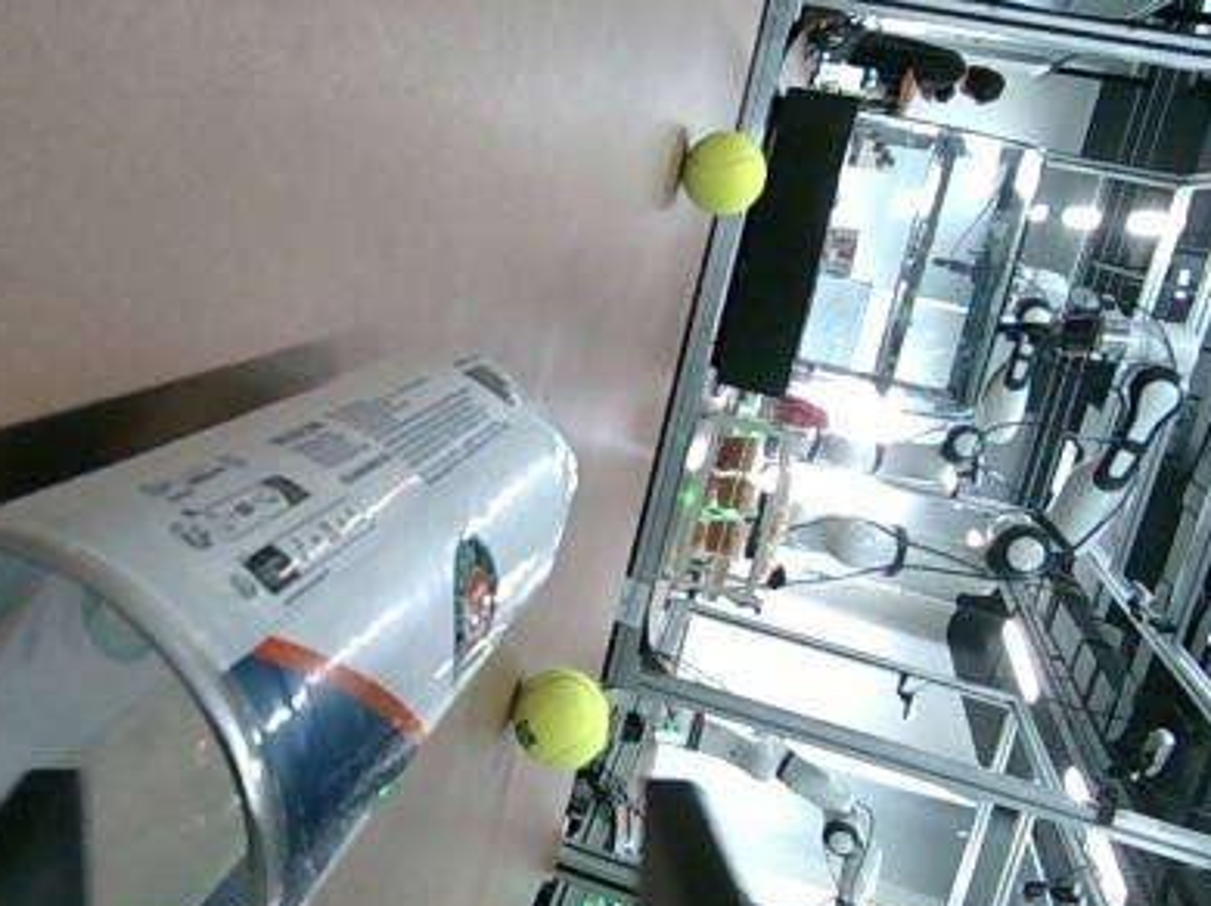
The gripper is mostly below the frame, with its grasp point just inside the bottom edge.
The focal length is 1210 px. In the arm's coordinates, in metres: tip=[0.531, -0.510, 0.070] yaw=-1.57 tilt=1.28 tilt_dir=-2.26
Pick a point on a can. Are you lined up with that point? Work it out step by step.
Can: pixel (231, 622)
Going straight down, the gripper lands at: (319, 850)
Gap right in the image: about 0.011 m (measured parallel to the ground, though from here the point appears left of the landing spot)
Gap up in the image: about 0.031 m
Image right, in the arm's axes = (cos(yaw), sin(yaw)) = (cos(-1.57), sin(-1.57)) = (0.001, -1.000)
Image up, in the arm's axes = (-sin(yaw), cos(yaw)) = (1.000, 0.001)
Move = gap right * image right + gap up * image up = 0.011 * (0.001, -1.000) + 0.031 * (1.000, 0.001) = (0.031, -0.011) m
New position = tip + move = (0.531, -0.510) + (0.031, -0.011) = (0.562, -0.521) m
Distance to move = sqrt(0.031^2 + (-0.011)^2) = 0.033 m
Lined up (within 0.02 m)? 0.033 >= 0.02, so no
